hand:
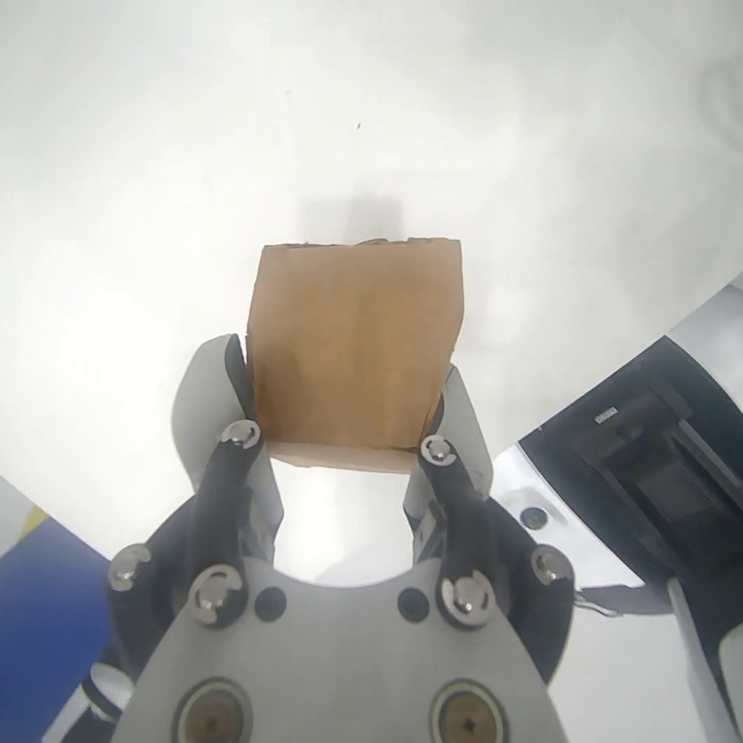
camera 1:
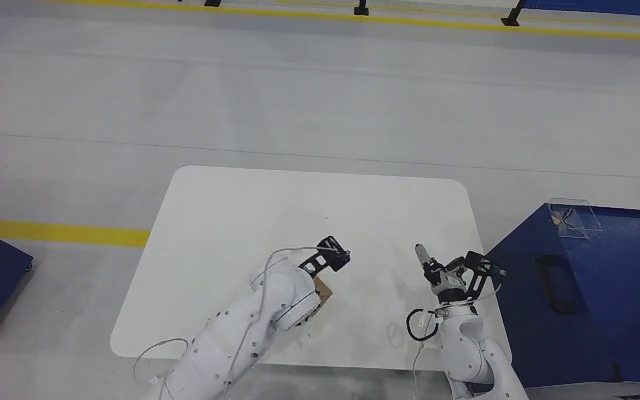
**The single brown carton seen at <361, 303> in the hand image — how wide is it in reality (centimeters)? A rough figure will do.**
7 cm

